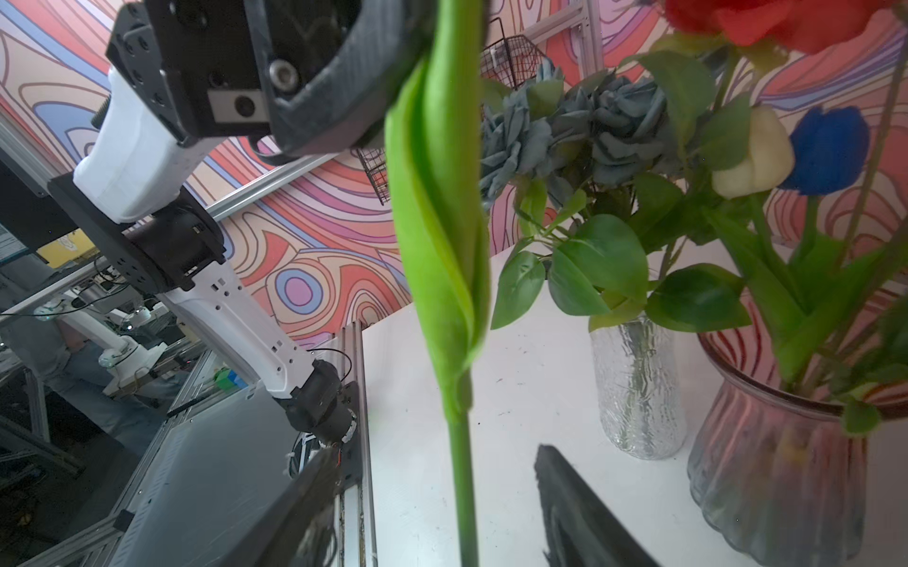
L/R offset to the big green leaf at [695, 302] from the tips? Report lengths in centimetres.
right: 16.9 centimetres

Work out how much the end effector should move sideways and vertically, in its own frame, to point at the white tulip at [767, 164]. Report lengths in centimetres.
right: 17.6 centimetres; up: 6.5 centimetres

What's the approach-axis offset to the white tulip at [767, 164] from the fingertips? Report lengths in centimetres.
around 11.8 centimetres

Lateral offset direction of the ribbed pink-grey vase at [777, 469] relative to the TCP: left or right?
right

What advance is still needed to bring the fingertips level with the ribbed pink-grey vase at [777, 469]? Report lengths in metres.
around 0.083 metres

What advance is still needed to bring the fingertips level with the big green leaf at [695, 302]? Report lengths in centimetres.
around 12.2 centimetres

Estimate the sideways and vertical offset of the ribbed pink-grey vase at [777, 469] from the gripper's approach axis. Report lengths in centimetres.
right: 23.4 centimetres; down: 11.9 centimetres

